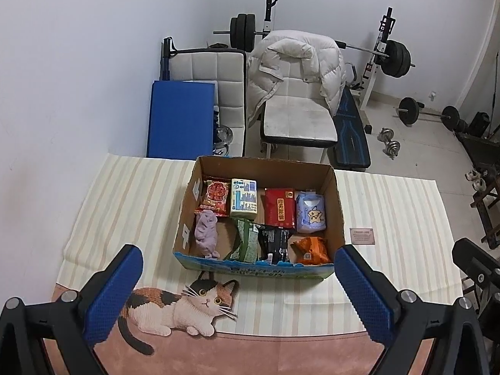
Prompt: open gripper how much for the red snack bag at (278, 201)?
Response: The width of the red snack bag at (278, 201) is 3.0 inches.

Prompt: Estimate the real-world distance between the cardboard box at (270, 173) and the red snack bag at (278, 201).
Response: Measured point to point, the cardboard box at (270, 173) and the red snack bag at (278, 201) are 2.9 inches apart.

Prompt: Give me the depth of the red snack bag at (278, 201).
Response: The red snack bag at (278, 201) lies at roughly 23.0 inches from the camera.

